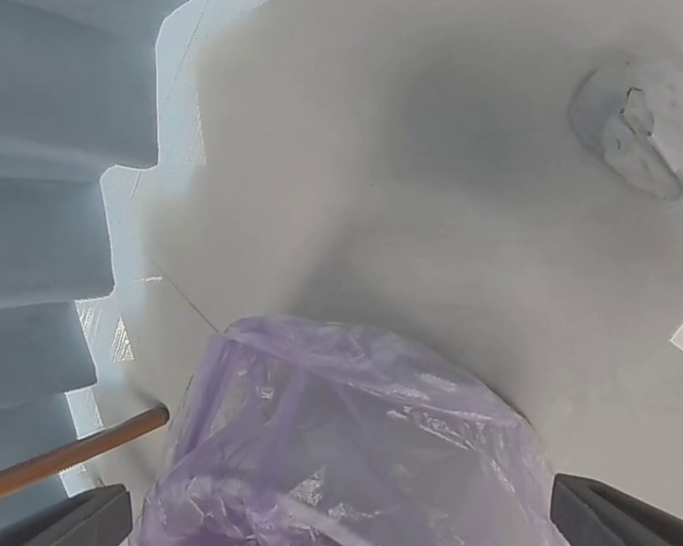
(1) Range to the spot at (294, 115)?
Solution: about 43 centimetres
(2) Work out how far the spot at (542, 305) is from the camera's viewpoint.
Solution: about 33 centimetres
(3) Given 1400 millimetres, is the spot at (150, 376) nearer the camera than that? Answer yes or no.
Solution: yes
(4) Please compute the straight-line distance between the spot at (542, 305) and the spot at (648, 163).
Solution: about 14 centimetres
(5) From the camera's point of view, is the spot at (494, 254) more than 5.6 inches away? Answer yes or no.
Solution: yes
